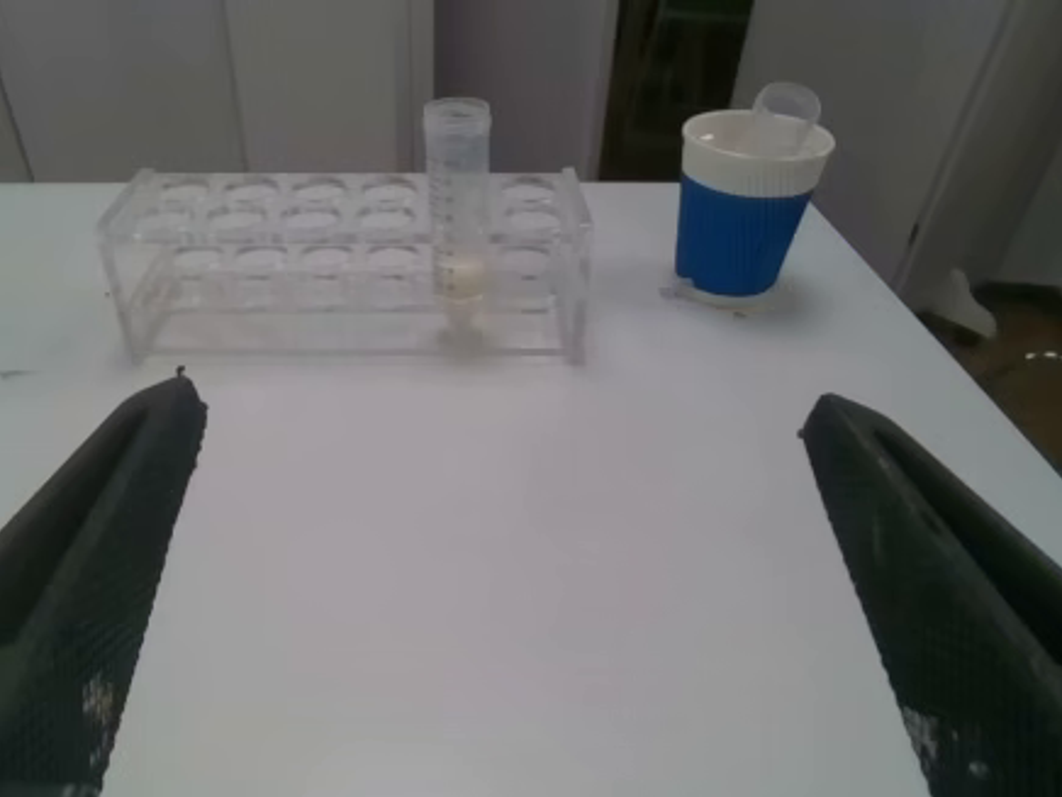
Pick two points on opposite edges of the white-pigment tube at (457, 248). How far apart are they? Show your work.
True size ≈ 11.4 cm
Edge pixels: (457, 98), (457, 335)
Apparent size = 335 - 98 = 237 px
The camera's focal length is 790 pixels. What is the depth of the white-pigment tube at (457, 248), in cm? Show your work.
Depth = focal length · true size / apparent size = 790 · 11.4 / 237 = 38.0 cm
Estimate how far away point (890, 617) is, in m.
0.099
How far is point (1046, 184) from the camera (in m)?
1.694
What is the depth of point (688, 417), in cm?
37.5
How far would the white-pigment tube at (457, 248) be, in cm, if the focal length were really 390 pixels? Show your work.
Depth = focal length · true size / apparent size = 390 · 11.4 / 237 = 18.8 cm
